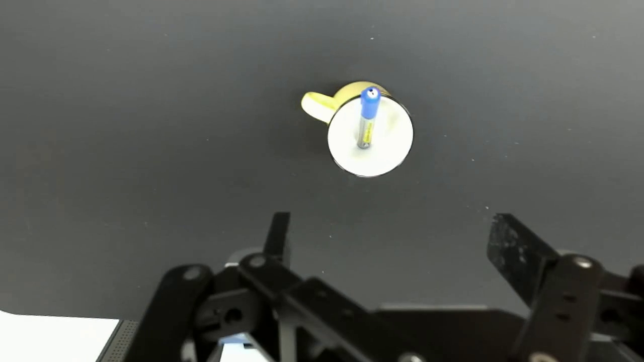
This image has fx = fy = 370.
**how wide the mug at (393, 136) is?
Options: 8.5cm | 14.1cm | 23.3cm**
8.5cm

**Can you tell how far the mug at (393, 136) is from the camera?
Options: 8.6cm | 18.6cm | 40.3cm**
40.3cm

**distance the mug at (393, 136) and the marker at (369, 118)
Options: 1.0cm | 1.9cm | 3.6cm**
3.6cm

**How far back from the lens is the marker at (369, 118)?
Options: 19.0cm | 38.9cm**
38.9cm

